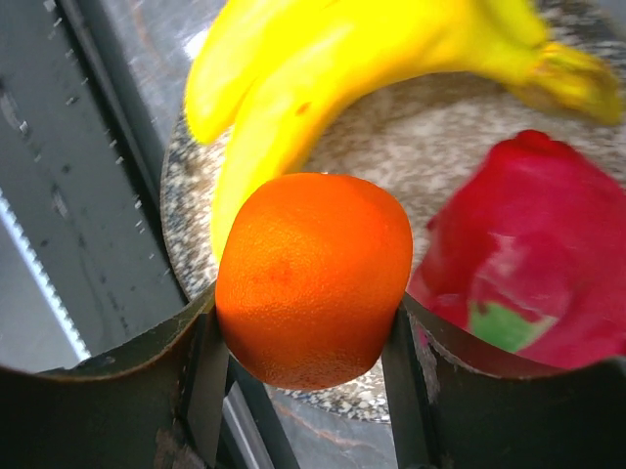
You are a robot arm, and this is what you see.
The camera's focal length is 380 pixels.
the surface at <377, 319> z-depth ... 11.1 centimetres.
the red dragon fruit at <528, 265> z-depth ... 12.9 centimetres.
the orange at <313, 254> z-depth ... 10.5 centimetres.
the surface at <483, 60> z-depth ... 13.8 centimetres.
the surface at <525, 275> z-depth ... 12.9 centimetres.
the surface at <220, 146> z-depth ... 23.0 centimetres.
